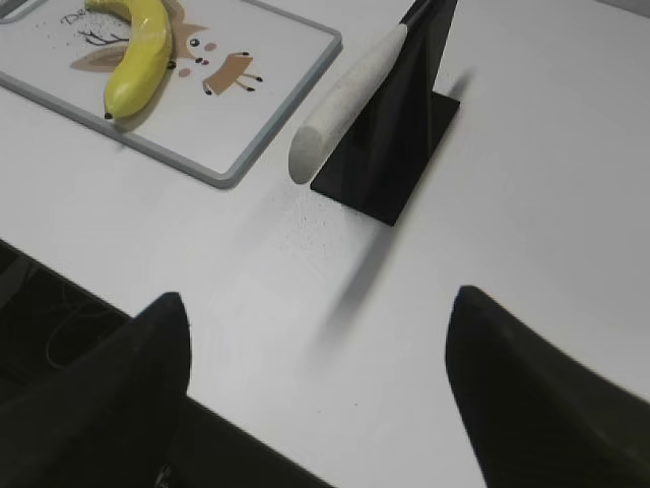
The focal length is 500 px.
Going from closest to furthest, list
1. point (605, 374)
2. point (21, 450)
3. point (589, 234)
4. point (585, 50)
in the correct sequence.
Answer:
1. point (21, 450)
2. point (605, 374)
3. point (589, 234)
4. point (585, 50)

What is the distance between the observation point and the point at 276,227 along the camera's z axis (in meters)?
0.396

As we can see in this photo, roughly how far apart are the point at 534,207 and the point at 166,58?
0.353 m

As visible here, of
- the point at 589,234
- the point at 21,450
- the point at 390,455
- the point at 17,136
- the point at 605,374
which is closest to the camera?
the point at 21,450

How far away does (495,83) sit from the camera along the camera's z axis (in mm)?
484

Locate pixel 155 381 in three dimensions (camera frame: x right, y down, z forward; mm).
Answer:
(-34, 31, 98)

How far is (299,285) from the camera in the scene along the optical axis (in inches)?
14.60

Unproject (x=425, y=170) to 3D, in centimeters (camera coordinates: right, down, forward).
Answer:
(8.4, -4.7, 43.0)

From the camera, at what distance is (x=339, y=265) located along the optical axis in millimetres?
380

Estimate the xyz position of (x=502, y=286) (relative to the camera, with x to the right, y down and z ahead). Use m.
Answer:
(0.131, 0.046, 0.374)

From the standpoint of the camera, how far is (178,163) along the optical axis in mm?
420

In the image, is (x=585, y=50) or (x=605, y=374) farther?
(x=585, y=50)

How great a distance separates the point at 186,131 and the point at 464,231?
0.826 ft

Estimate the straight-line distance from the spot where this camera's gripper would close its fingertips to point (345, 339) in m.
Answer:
0.236

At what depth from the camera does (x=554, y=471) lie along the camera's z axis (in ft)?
0.239

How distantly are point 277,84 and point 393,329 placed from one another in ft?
0.834

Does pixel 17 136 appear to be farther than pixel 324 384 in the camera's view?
Yes

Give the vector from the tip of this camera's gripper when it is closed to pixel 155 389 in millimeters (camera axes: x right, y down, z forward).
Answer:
(-32, 7, -23)

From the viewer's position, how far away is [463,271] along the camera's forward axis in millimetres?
380

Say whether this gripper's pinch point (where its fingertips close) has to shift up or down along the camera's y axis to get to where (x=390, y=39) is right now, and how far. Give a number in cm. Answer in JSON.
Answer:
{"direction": "up", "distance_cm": 14.3}

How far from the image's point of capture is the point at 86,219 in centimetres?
39.5

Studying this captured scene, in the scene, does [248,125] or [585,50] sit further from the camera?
[585,50]

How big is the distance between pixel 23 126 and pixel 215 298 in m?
0.246

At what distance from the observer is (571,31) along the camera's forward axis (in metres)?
0.526

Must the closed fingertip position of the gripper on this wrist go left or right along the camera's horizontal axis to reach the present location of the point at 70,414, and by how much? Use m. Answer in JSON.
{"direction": "left", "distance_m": 0.036}

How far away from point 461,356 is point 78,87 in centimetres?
46.4

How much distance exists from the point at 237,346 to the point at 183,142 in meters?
0.188
